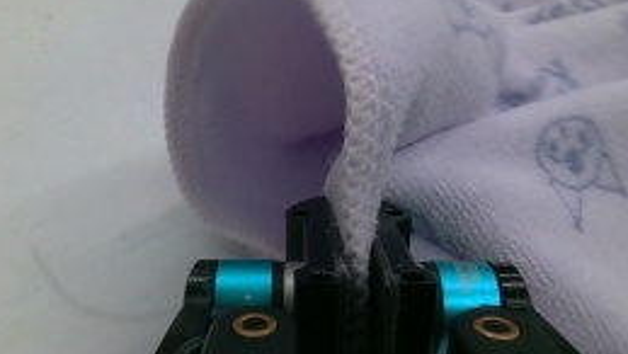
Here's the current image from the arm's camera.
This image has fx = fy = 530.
Input: How far is the surface at [474, 217] from the surface at [129, 56] (centimeters)?
Output: 14.7 cm
Input: Of the surface at [529, 3] and the surface at [474, 217], which has the smaller depth?
Output: the surface at [474, 217]
Input: which of the surface at [78, 238] and the surface at [83, 81] does the camera see from farther away
Output: the surface at [83, 81]
